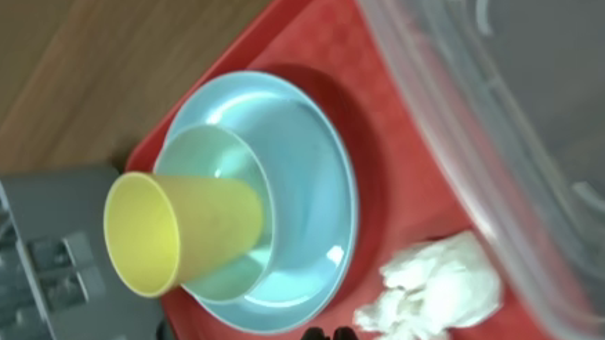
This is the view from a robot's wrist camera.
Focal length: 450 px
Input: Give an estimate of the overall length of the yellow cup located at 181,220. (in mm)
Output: 96 millimeters
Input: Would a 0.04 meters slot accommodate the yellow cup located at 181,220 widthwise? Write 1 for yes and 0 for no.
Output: 0
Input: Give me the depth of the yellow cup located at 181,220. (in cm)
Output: 25.3 centimeters
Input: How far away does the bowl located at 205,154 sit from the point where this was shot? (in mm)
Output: 318 millimeters
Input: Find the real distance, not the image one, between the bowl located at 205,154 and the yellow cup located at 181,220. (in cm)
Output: 7.7 centimeters
